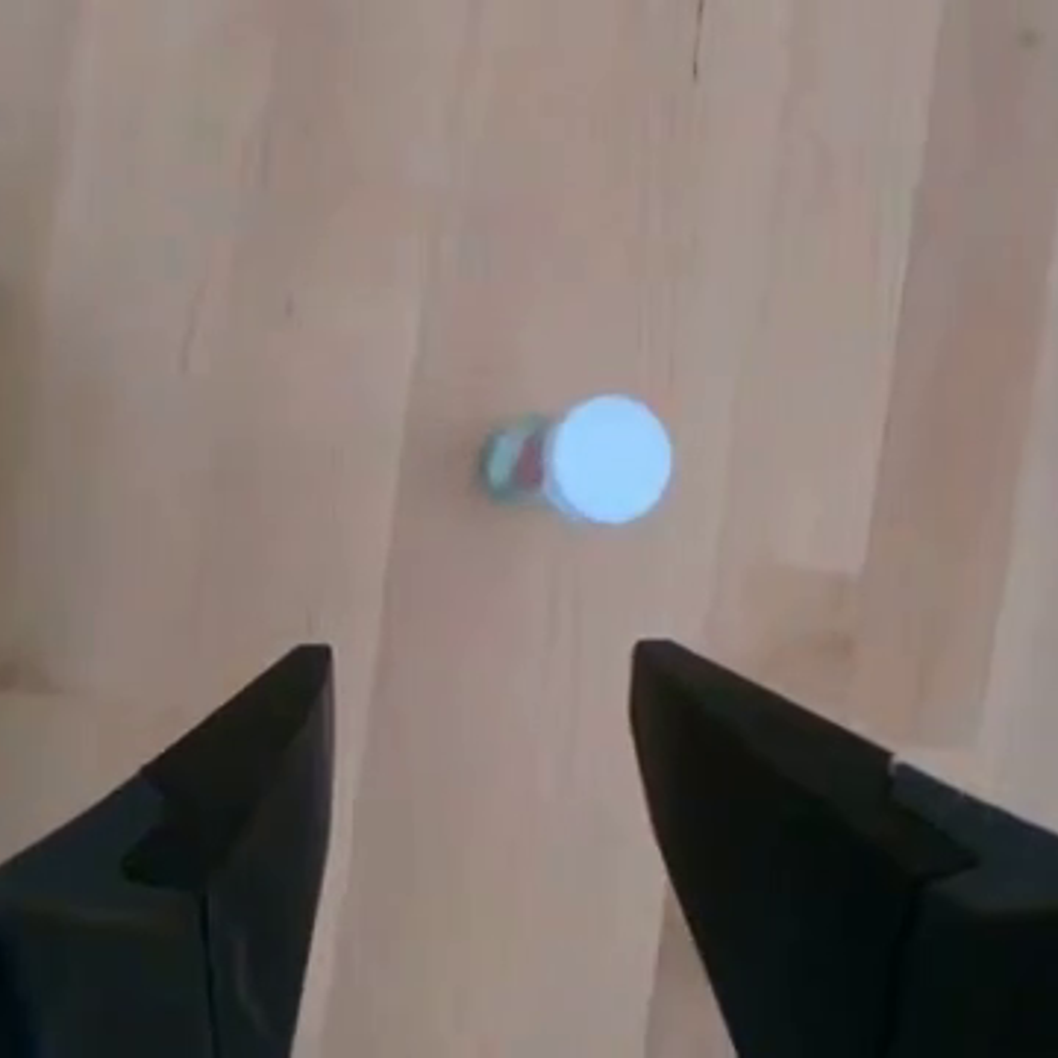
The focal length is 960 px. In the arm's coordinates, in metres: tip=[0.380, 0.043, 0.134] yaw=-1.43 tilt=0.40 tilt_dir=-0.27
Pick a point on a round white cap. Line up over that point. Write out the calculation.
Round white cap: at (612, 451)
Going straight down, the gripper lands at: (347, 595)
Error right in the picture ~ 0.047 m
Error up in the picture ~ 0.034 m
Picture right, in the arm's axes = (cos(yaw), sin(yaw)) = (cos(-1.43), sin(-1.43)) = (0.140, -0.990)
Picture up, in the arm's axes = (-sin(yaw), cos(yaw)) = (0.990, 0.140)
Move = error right * picture right + error up * picture up = 0.047 * (0.140, -0.990) + 0.034 * (0.990, 0.140) = (0.040, -0.042) m
Target = tip + move = (0.380, 0.043) + (0.040, -0.042) = (0.420, 0.001) m
Length of the move = sqrt(0.040**2 + (-0.042)**2) = 0.058 m
Already lined up (within 0.02 m)? 0.058 >= 0.02, so no
